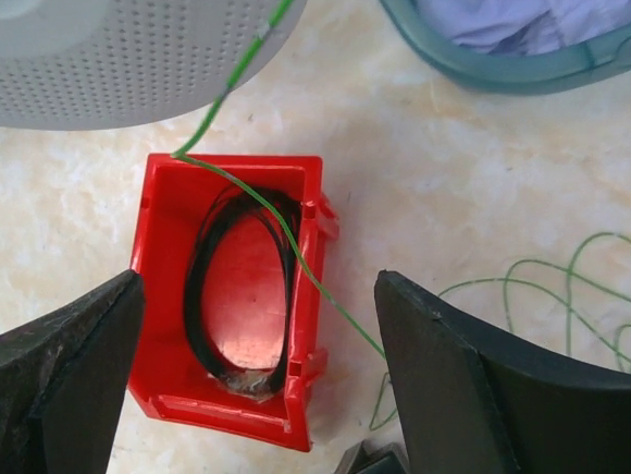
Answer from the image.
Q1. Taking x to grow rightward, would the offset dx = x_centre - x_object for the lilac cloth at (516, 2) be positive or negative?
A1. Negative.

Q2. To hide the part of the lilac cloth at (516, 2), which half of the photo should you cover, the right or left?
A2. Right.

